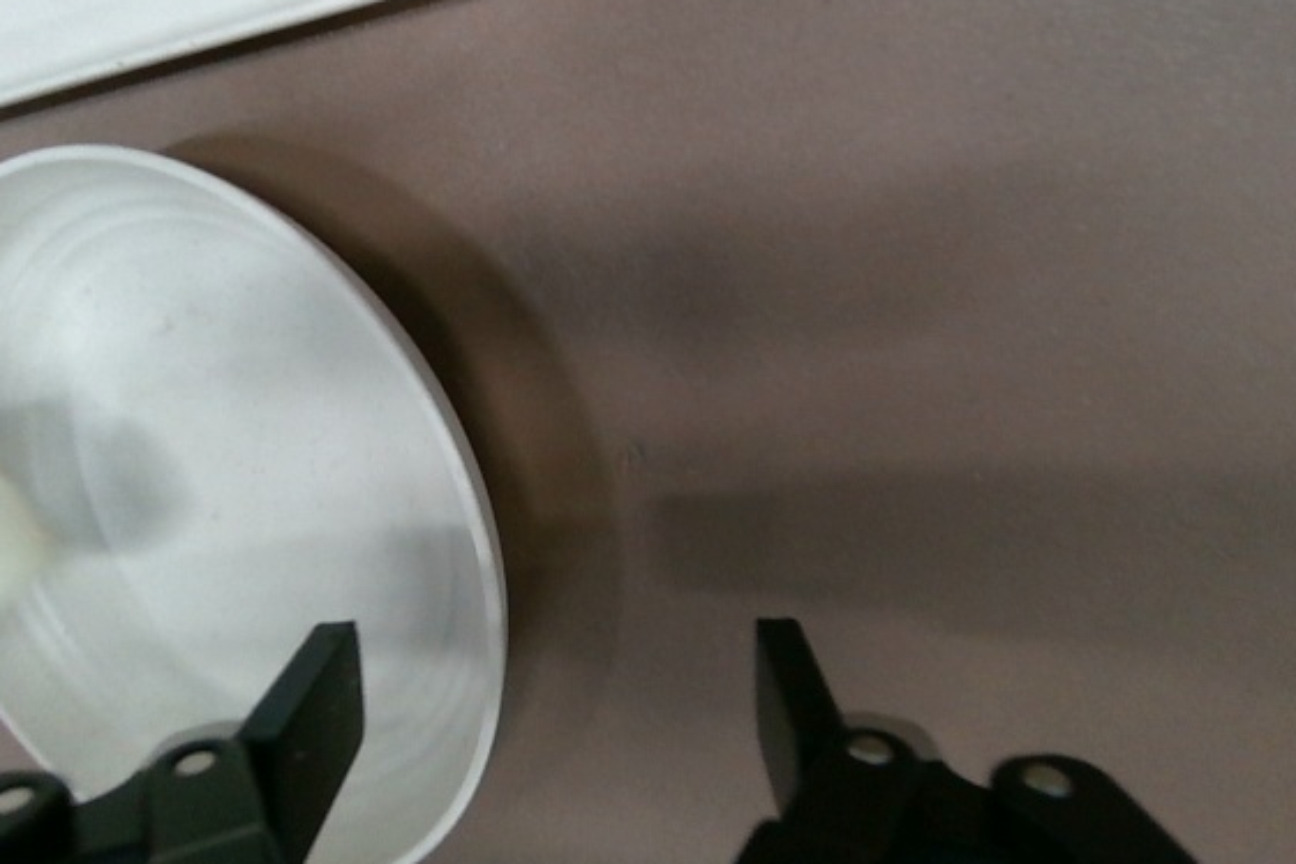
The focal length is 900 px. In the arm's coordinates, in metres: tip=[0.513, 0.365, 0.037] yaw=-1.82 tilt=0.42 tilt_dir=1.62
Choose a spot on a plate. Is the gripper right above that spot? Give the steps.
Plate: pixel (211, 412)
Going straight down, the gripper lands at: (637, 555)
Error right in the image: about -0.121 m
Error up in the image: about 0.020 m
Image right, in the arm's axes = (cos(yaw), sin(yaw)) = (cos(-1.82), sin(-1.82)) = (-0.247, -0.969)
Image up, in the arm's axes = (-sin(yaw), cos(yaw)) = (0.969, -0.247)
Move = error right * image right + error up * image up = -0.121 * (-0.247, -0.969) + 0.020 * (0.969, -0.247) = (0.049, 0.112) m
New position = tip + move = (0.513, 0.365) + (0.049, 0.112) = (0.562, 0.477) m
Distance to move = sqrt(0.049^2 + 0.112^2) = 0.122 m
Lined up (within 0.02 m)? 0.122 >= 0.02, so no
